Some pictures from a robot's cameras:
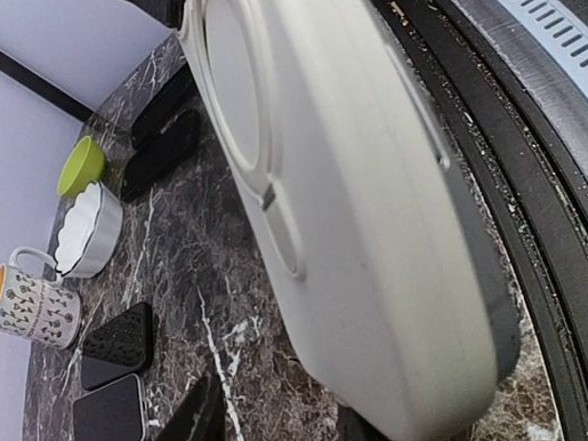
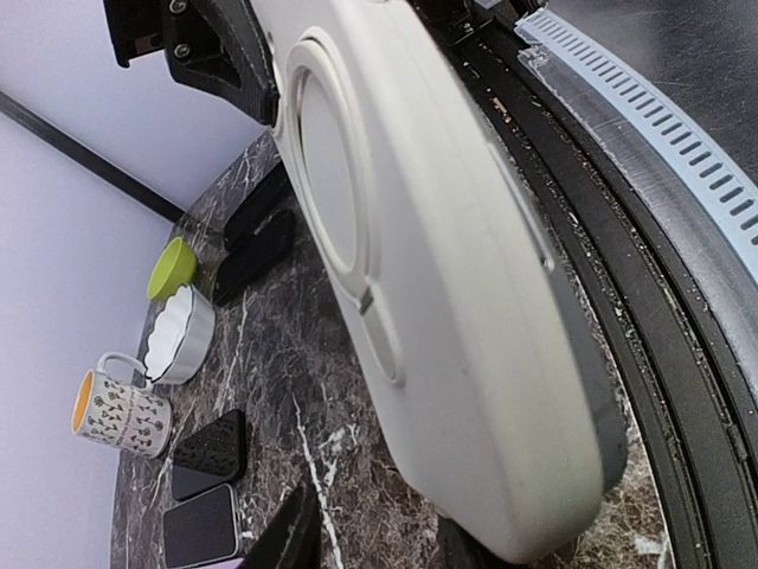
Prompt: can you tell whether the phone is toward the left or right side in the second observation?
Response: left

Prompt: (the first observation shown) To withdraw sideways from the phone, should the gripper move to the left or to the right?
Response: right

